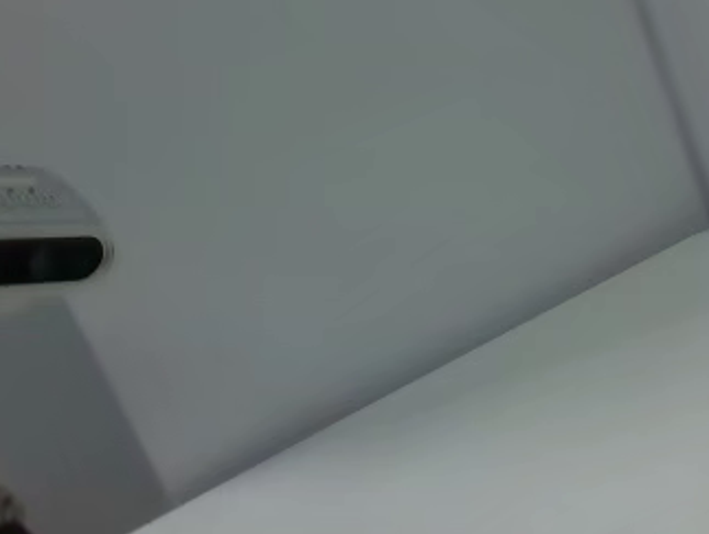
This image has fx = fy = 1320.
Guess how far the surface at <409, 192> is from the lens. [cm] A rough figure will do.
~87 cm.
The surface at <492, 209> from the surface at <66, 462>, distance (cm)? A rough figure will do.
~33 cm.
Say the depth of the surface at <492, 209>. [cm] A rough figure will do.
~89 cm.
